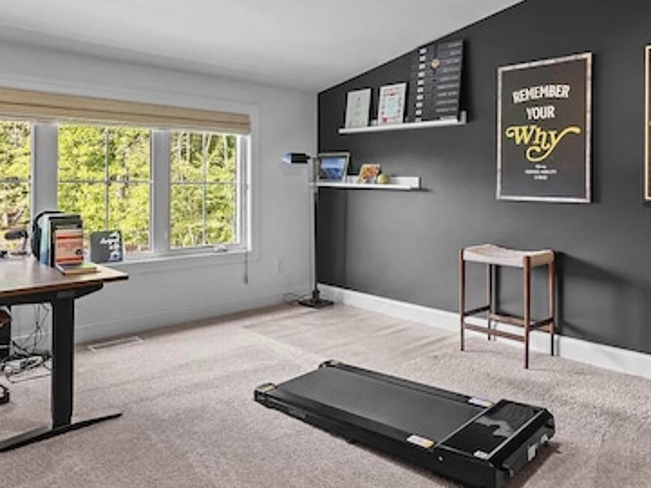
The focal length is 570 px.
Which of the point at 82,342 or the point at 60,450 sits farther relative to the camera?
the point at 82,342

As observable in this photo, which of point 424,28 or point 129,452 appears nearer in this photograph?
point 129,452

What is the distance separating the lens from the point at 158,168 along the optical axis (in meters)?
4.63

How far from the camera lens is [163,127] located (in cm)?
453

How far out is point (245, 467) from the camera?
8.26 feet

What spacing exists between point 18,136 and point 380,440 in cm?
316

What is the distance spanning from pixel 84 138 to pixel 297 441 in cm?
279

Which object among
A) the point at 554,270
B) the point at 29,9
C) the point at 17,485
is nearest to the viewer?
the point at 17,485

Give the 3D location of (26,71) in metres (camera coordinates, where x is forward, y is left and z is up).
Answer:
(3.79, 2.05, 1.19)

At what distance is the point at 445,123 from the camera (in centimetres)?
447

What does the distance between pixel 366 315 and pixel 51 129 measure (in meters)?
2.96

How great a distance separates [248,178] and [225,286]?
100 centimetres

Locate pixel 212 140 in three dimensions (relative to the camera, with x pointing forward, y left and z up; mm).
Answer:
(5016, 1011, 936)

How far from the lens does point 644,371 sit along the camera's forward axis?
12.0 ft

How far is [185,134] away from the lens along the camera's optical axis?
4831 mm

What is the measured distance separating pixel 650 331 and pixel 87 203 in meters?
3.95

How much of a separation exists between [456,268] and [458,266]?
0.12ft

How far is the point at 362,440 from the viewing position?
2.69 metres

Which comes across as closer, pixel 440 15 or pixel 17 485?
pixel 17 485

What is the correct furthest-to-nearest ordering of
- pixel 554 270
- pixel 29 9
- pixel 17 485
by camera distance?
1. pixel 554 270
2. pixel 29 9
3. pixel 17 485

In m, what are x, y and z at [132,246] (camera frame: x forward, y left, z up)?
(4.60, 1.55, -0.01)

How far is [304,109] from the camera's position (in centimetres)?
558

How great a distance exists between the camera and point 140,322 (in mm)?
4547
